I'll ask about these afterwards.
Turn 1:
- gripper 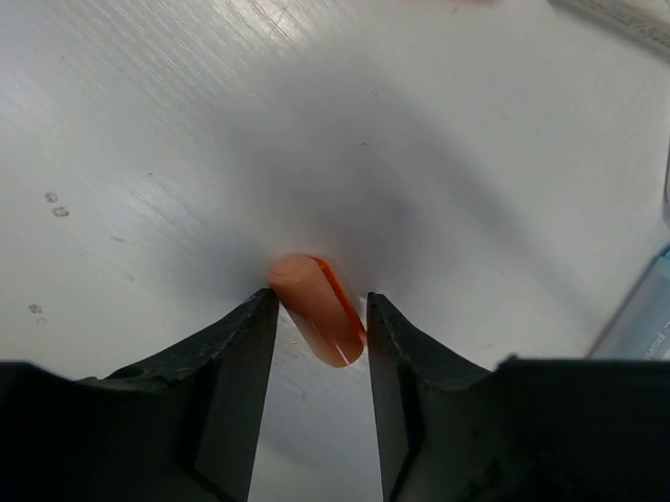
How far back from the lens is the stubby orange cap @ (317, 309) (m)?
0.137 m.
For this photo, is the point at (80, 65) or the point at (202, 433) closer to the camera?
The point at (202, 433).
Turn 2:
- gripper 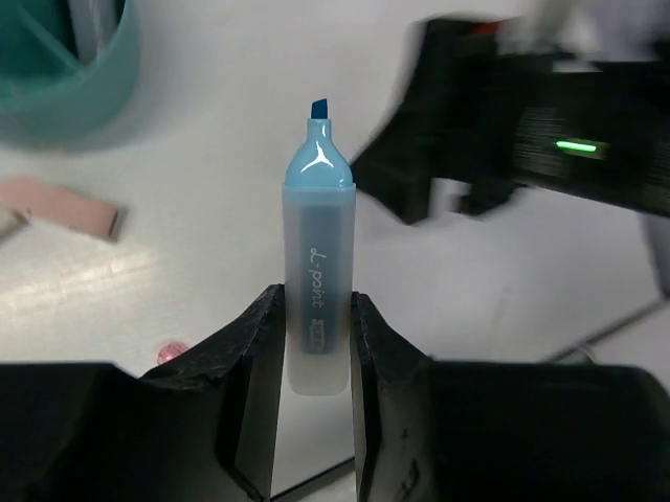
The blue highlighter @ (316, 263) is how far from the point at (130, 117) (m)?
0.256 m.
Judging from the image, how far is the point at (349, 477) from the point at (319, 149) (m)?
0.316 m.
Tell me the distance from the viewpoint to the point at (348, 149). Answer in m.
0.368 m.
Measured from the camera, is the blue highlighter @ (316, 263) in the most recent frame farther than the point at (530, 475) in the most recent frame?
Yes.
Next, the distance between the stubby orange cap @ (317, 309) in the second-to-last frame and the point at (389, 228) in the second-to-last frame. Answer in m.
0.038 m.
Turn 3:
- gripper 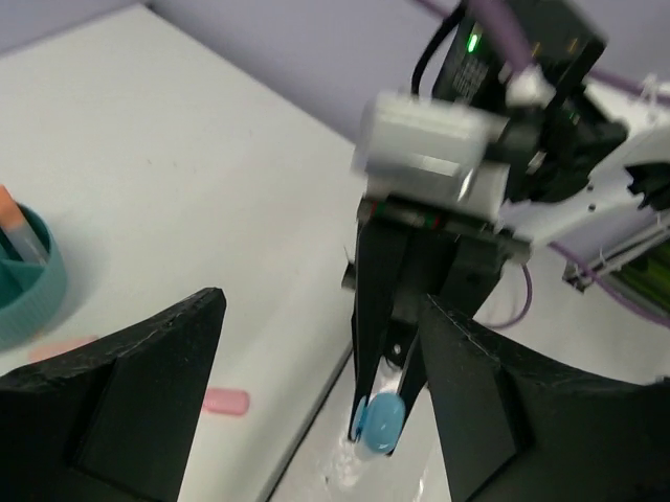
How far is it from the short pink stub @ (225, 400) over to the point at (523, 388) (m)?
0.458 m.
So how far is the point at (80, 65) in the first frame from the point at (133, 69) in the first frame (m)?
0.015 m.
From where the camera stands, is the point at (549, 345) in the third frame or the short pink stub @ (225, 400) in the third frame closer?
The short pink stub @ (225, 400) in the third frame.
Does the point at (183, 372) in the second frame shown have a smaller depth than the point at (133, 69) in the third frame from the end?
Yes.
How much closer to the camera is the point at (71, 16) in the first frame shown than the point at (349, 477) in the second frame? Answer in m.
0.237 m.
